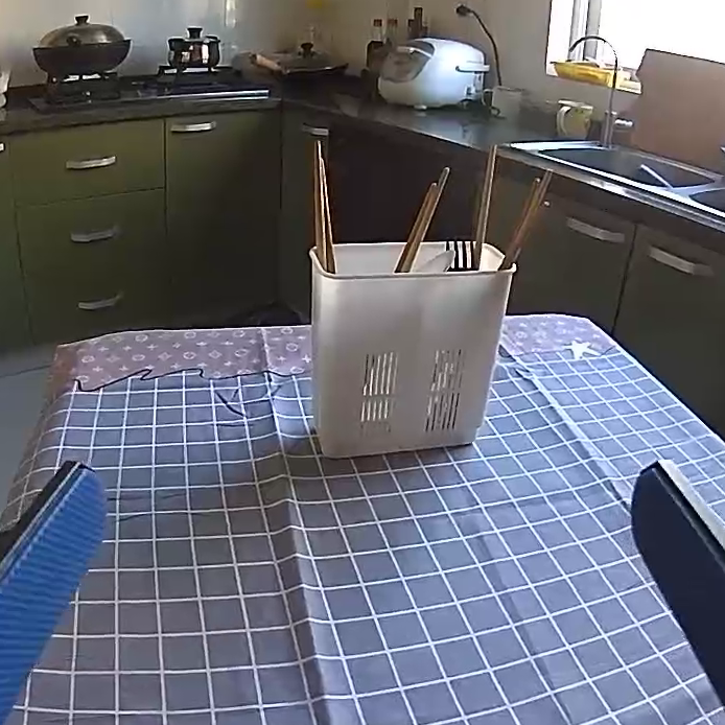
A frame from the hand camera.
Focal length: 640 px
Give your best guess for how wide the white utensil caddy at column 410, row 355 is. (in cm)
13.9 cm
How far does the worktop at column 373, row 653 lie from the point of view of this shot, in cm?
32.7 cm
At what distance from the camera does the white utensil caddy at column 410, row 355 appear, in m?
0.467 m
